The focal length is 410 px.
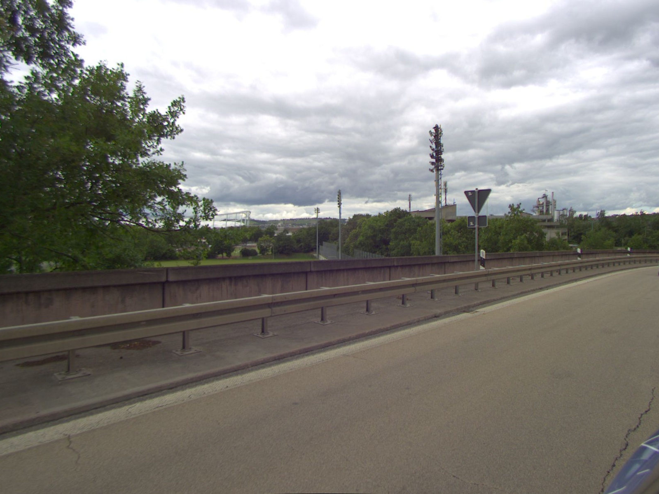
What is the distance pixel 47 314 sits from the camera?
512 centimetres

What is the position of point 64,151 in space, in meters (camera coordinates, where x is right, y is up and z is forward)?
(-3.57, 1.24, 5.47)

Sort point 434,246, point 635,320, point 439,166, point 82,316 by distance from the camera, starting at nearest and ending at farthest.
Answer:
point 82,316 → point 635,320 → point 439,166 → point 434,246

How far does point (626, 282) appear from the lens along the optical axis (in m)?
16.3

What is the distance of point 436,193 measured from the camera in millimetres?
45058

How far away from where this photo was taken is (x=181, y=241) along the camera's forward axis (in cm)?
765

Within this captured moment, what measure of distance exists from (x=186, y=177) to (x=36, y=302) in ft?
8.87

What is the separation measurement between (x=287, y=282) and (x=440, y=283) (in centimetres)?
387

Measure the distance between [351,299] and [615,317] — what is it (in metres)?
5.57

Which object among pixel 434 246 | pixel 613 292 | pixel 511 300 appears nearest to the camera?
pixel 511 300

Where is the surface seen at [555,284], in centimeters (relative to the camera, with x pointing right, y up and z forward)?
(814, -129, 1482)

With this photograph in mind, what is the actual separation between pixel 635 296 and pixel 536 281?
10.8ft

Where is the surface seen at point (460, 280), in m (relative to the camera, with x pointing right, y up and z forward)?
(3.35, -0.81, 10.48)

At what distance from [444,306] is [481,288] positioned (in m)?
3.90

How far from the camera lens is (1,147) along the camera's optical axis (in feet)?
15.8

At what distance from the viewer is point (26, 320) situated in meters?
4.96

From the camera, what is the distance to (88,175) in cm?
709

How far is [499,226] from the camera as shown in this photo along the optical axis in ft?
152

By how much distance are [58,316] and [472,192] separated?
10891 mm

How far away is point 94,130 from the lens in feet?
23.4

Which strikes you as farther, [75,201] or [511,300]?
[511,300]

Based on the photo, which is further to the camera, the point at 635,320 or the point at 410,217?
the point at 410,217

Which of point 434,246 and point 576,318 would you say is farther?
point 434,246
